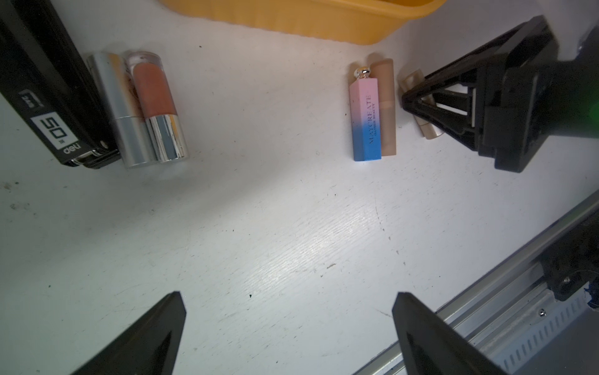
### In the direction the gripper is pointing, how far off is the matte beige lipstick at pixel <388, 113> (centimeters)?
14.2

### How far is the silver lipstick at pixel <119, 110> laterally from where the fingertips are (centimeters)?
left by 12.6

### Is the black stapler beyond where the jaws end up after a 10 cm advance along their pointing direction? Answer yes or no.
No

### What's the spacing between the jaw tips and the pink-to-blue lipstick at pixel <365, 119> (centimeters)?
15.7

### How much lateral travel brings the tool tip in line with the black stapler (centimeters)?
left by 14.5

### For alignment with the matte beige lipstick at pixel <388, 113>, would you move the gripper left or right?
right

